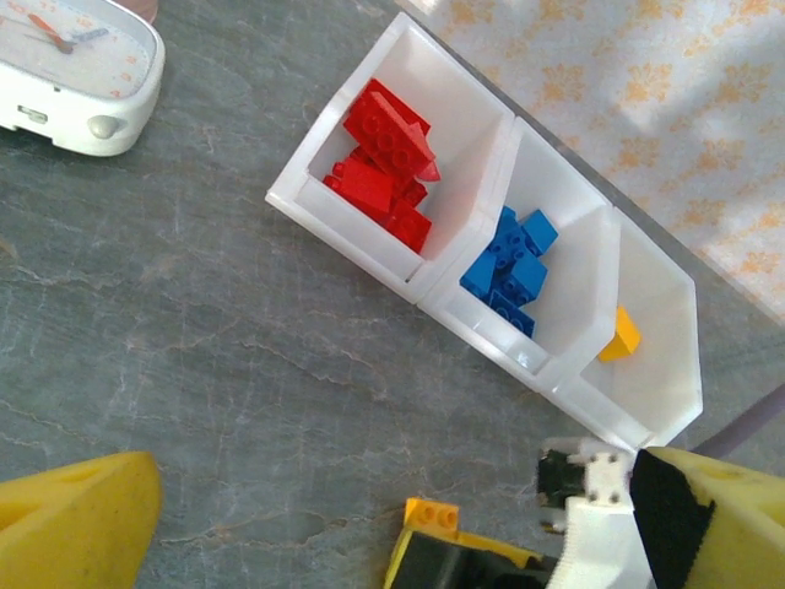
Prompt: What is the lateral distance, with direction, from the gripper tips to the lego @ (622, 346)? Answer in centimeters. Format: JSON Count right as positive.
Response: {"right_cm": 21}

Prompt: Robot, how far up or down in your own frame do you need to shift to line up with the small white clock? Answer in centimeters. Format: JSON Use signs: + is down.
Response: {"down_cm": -7}

Prompt: You're trying to reach the small white clock. Move left or right? Format: JSON
Response: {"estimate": "left"}

Prompt: Please tell me the depth of the lego @ (622, 346) as seen from the camera. Answer in centimeters. Format: JSON
Response: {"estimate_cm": 44}

Prompt: Along the direction of approach, how far does the small white clock lie ahead of the tips? Answer in centimeters. Format: JSON
Response: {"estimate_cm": 21}

